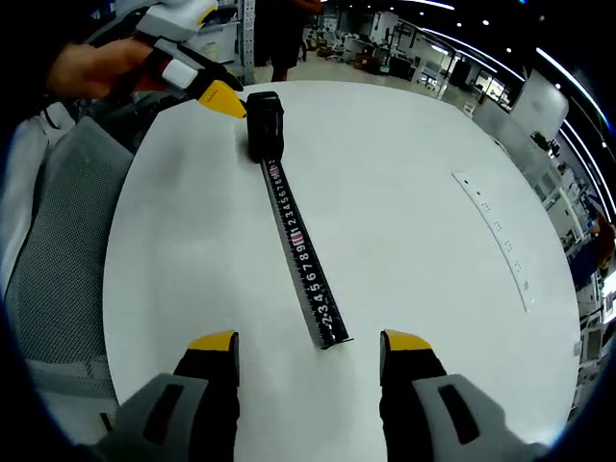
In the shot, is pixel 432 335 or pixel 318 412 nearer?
pixel 318 412

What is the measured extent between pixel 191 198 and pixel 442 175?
0.398 meters

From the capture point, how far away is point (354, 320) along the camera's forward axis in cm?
17.2

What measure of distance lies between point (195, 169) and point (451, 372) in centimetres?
41.2

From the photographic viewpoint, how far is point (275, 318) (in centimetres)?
16.7

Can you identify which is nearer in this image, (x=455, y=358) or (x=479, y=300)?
(x=455, y=358)

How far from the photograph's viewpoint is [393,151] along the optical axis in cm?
30.9

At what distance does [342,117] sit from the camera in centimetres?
35.0

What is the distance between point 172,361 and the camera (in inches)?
5.13

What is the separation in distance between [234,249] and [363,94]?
20.79 inches

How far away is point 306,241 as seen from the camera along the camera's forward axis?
0.193 meters

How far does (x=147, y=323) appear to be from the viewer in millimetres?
142

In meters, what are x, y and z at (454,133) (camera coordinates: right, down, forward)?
(0.420, -0.307, 0.432)

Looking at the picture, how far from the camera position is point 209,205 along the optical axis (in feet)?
0.714

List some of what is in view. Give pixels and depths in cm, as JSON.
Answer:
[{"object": "blade", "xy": [299, 255], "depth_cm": 18.7}]

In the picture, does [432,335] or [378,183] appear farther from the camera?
[378,183]

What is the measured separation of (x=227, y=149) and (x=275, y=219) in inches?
6.16

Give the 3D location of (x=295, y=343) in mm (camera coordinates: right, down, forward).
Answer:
(-14, 90, 157)
